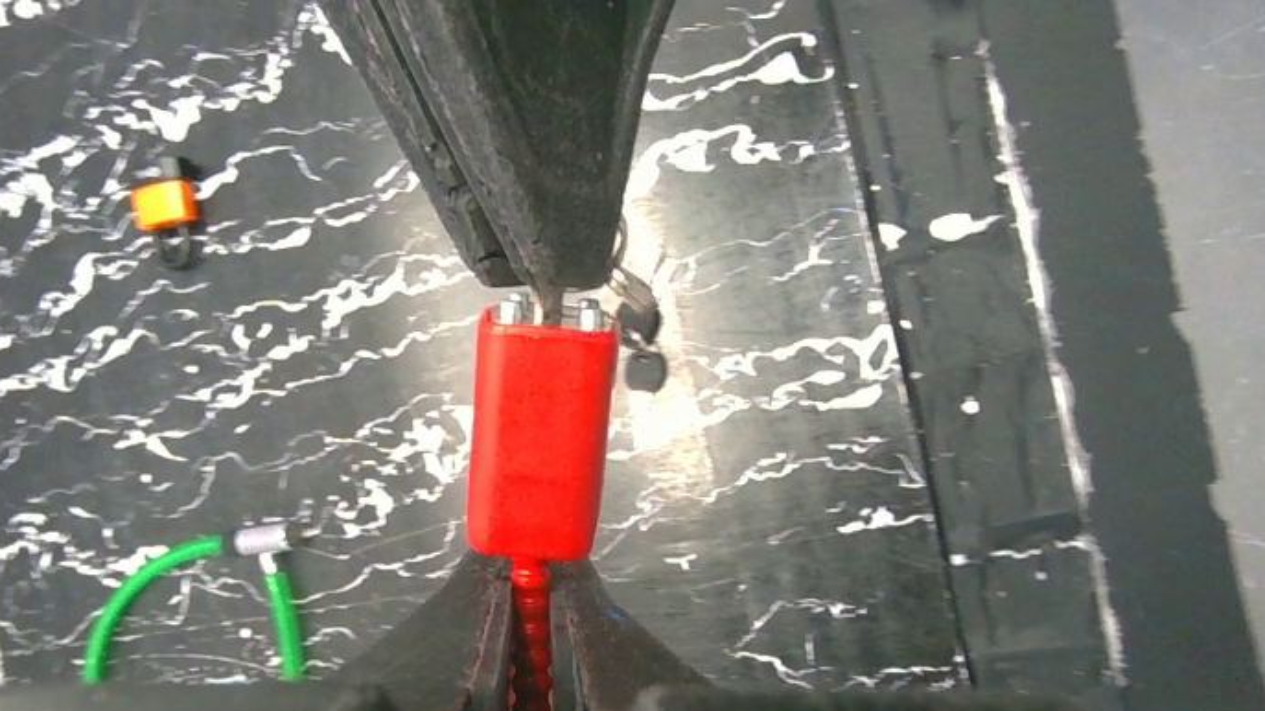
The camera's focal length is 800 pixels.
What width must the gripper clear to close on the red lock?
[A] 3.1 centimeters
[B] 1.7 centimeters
B
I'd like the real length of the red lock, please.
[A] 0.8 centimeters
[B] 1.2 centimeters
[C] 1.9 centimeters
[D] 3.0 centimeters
D
